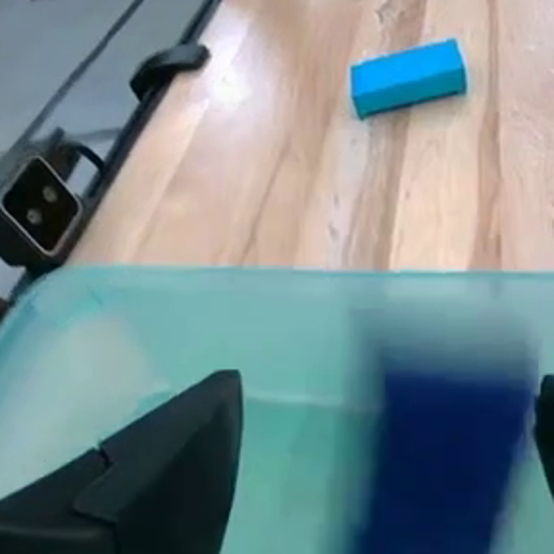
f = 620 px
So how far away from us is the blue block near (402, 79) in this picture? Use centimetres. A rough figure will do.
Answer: Somewhere near 34 cm.
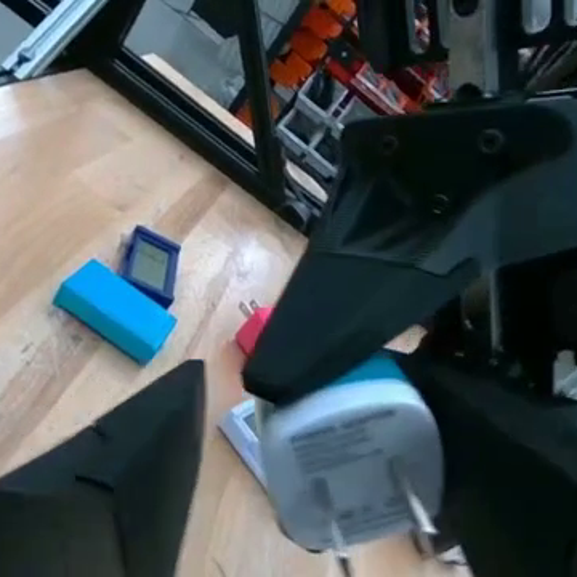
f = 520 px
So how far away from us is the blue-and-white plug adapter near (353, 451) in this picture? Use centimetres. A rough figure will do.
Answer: Somewhere near 8 cm.
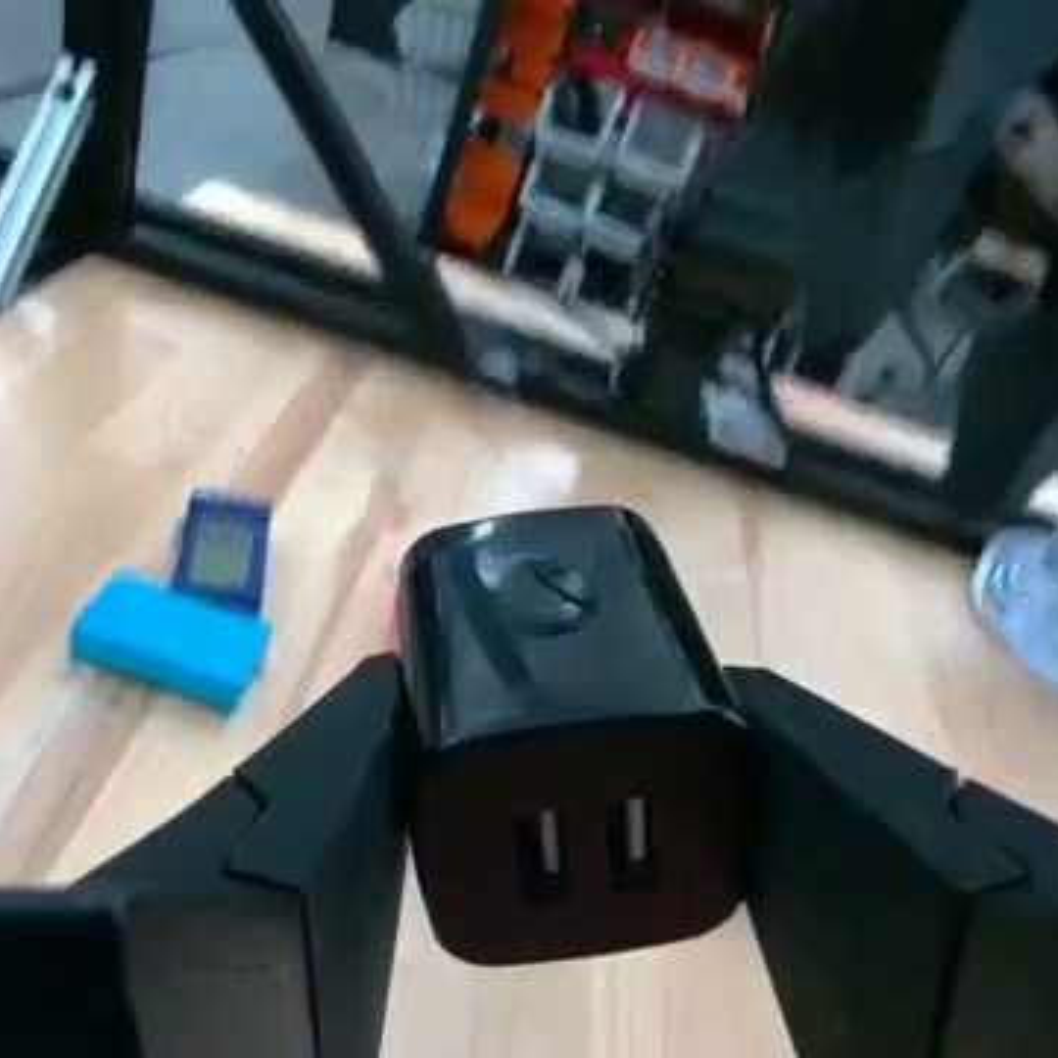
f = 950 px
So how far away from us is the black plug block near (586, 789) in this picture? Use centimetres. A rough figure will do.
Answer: Somewhere near 9 cm.
